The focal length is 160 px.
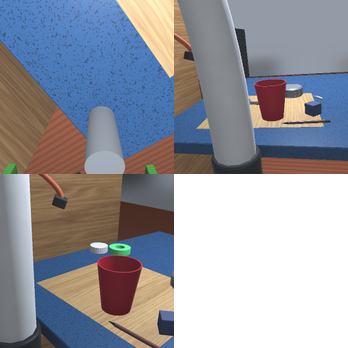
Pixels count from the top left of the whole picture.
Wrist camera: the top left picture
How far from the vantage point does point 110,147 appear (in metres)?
0.126

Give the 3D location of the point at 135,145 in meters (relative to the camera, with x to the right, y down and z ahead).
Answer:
(0.064, 0.076, 0.209)

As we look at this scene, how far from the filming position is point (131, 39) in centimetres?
16.5

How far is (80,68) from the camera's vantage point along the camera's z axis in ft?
0.583

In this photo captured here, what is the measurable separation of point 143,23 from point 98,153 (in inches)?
5.07

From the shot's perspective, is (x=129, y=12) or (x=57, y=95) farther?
(x=57, y=95)

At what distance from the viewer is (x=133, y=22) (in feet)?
0.520

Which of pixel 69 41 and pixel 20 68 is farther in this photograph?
pixel 20 68

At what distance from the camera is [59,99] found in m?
0.192

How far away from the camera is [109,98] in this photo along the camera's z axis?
0.618ft

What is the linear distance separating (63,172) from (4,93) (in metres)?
0.957

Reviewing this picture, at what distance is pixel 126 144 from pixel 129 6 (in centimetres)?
16.4

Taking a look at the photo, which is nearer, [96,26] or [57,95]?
[96,26]

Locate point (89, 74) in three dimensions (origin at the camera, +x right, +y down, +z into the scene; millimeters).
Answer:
(3, -14, 180)

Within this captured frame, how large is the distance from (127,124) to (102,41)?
10.5 centimetres

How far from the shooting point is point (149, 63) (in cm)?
17.2

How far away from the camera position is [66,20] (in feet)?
0.531

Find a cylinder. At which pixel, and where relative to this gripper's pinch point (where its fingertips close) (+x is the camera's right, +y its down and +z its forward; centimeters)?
(103, 144), offset (1.8, -1.2, 1.5)
